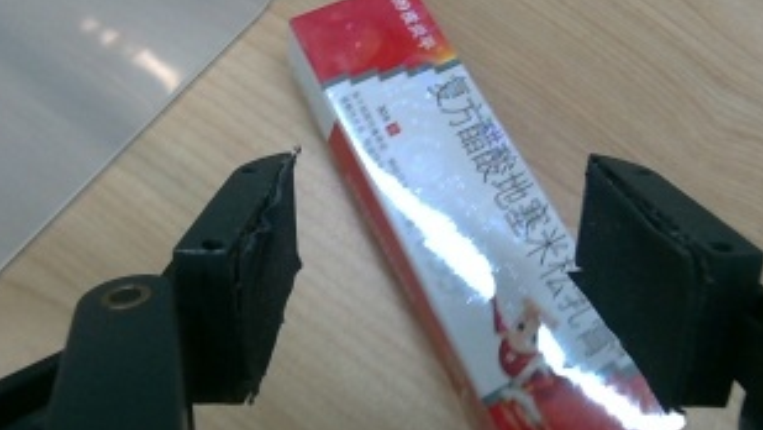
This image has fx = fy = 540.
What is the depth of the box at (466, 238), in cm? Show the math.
True span ≈ 4.3 cm
Endpoints: (400, 279), (542, 193)
Span in the image = √((542 − 400)² + (279 − 193)²) = 166 px
Distance from the camera = focal length × true span ÷ span in the image = 540 × 4.3 ÷ 166 = 14.0 cm
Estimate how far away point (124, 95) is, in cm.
17.1
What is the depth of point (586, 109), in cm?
17.7
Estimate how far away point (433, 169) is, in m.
0.140
